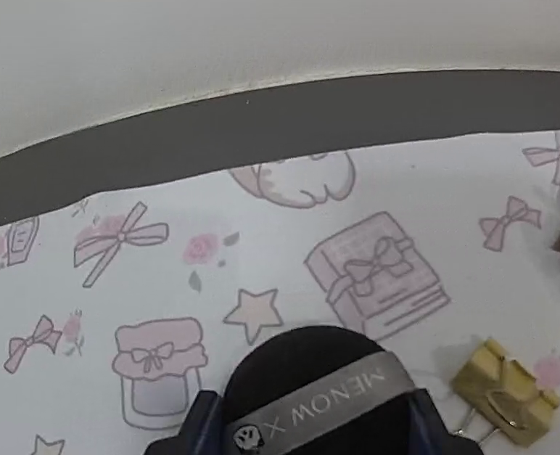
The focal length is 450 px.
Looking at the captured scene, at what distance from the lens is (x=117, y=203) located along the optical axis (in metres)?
0.18

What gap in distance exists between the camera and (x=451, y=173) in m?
0.17

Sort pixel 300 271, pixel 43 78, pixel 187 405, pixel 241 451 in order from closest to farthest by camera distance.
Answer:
pixel 241 451
pixel 187 405
pixel 300 271
pixel 43 78

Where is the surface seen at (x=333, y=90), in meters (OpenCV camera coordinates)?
(0.024, -0.064, 0.200)

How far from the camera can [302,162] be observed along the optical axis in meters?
0.17

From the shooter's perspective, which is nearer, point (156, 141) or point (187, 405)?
point (187, 405)

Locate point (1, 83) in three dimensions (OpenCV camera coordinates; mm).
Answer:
(-134, -73, 177)

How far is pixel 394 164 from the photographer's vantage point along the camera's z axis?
0.558 ft

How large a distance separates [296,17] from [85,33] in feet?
0.30

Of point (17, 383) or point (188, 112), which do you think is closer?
point (17, 383)

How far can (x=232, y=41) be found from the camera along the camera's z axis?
18.6cm

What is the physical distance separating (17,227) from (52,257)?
3.3 cm

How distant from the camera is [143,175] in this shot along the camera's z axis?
7.24 inches

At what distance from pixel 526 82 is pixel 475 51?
0.03 meters

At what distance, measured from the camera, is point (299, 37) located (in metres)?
0.19

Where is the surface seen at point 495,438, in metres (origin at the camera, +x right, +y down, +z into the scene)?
(0.063, 0.061, 0.108)

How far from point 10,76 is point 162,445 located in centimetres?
18.0

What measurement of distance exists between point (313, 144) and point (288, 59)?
0.05m

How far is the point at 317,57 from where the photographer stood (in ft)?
0.65

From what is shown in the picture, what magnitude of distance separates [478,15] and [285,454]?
0.20 meters

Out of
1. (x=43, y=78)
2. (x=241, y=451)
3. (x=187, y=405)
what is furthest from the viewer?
(x=43, y=78)

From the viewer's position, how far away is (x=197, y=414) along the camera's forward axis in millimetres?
105

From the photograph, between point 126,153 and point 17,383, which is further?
point 126,153
